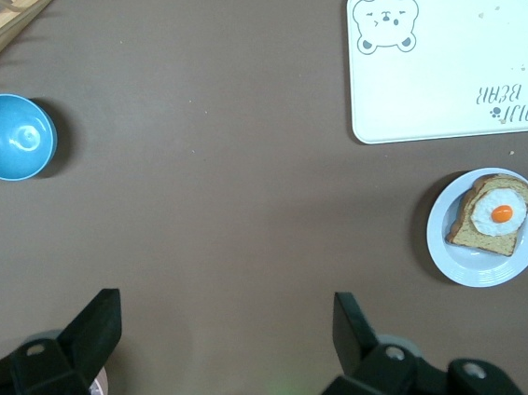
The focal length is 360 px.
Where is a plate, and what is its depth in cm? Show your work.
Location: (470, 266)
Edges: (486, 168), (486, 286)
Size in the image = 286 - 168 = 118 px
True size ≈ 21.9 cm
Depth = focal length × true size / size in the image = 360 × 21.9 / 118 = 66.8 cm
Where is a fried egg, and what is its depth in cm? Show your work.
Location: (500, 212)
Edges: (472, 221), (524, 203)
Size in the image = √((524 - 472)² + (221 - 203)²) = 55 px
True size ≈ 9.1 cm
Depth = focal length × true size / size in the image = 360 × 9.1 / 55 = 59.6 cm
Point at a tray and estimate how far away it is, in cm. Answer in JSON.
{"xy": [448, 54], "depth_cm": 63.1}
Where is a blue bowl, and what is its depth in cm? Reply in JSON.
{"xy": [10, 136], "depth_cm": 59.2}
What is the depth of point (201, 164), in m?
0.632
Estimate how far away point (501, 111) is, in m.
0.649
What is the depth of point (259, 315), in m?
0.672
